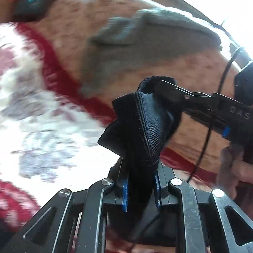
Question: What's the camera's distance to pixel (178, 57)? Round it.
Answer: 52 centimetres

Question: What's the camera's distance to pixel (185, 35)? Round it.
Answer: 47 centimetres

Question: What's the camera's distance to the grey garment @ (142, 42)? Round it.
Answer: 49 centimetres

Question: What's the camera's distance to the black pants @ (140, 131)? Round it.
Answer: 9 centimetres

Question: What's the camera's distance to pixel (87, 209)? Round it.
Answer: 6 centimetres

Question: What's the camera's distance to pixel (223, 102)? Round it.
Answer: 9 centimetres

